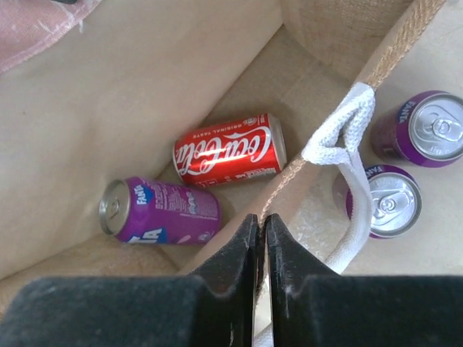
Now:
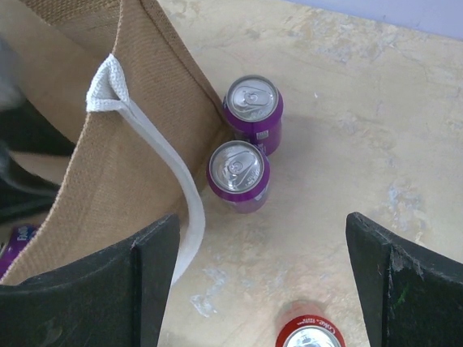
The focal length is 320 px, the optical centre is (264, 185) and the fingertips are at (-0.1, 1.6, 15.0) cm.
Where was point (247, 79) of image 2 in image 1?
[445, 98]
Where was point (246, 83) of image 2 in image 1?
[441, 103]
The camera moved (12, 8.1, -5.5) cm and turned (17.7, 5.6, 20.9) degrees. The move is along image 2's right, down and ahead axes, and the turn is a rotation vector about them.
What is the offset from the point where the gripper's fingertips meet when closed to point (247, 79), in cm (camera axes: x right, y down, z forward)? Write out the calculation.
Match in image 1: (445, 98)
Lens distortion: small
With the camera's turn undone = (445, 98) rotated by (-17.7, -5.6, -20.9) degrees = (376, 151)
Shift in x = 376 - 247 = 129 px
Pixels from centre = 376 - 264 = 112 px
Depth = (focal length * move right - pixels from centre * move ahead) / shift = (320 * 12 - 112 * (-5.5)) / 129 = (3840 - (-616)) / 129 = 4456 / 129 = 34.5 cm
Right of the camera = (x - centre x) * depth / focal length = (247 - 264) * 34.5 / 320 = -1.8 cm
Down from the camera = (y - centre y) * depth / focal length = (79 - 185) * 34.5 / 320 = -11.4 cm
From the fingertips = (right, down, depth) - fingertips = (-1.8, -11.4, 34.5) - (-0.1, 1.6, 15.0) = (-1.7, -13.0, 19.5) cm
Is that point where the fingertips would close? no
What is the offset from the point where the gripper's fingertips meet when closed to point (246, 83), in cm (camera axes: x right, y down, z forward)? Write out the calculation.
Match in image 1: (441, 103)
Lens distortion: small
With the camera's turn undone = (441, 103) rotated by (-17.7, -5.6, -20.9) degrees = (375, 156)
Shift in x = 375 - 246 = 129 px
Pixels from centre = 375 - 264 = 111 px
Depth = (focal length * move right - pixels from centre * move ahead) / shift = (320 * 12 - 111 * (-5.5)) / 129 = (3840 - (-610.5)) / 129 = 4450.5 / 129 = 34.5 cm
Right of the camera = (x - centre x) * depth / focal length = (246 - 264) * 34.5 / 320 = -1.9 cm
Down from the camera = (y - centre y) * depth / focal length = (83 - 185) * 34.5 / 320 = -11.0 cm
From the fingertips = (right, down, depth) - fingertips = (-1.9, -11.0, 34.5) - (-0.1, 1.6, 15.0) = (-1.8, -12.6, 19.5) cm
Is that point where the fingertips would close? no
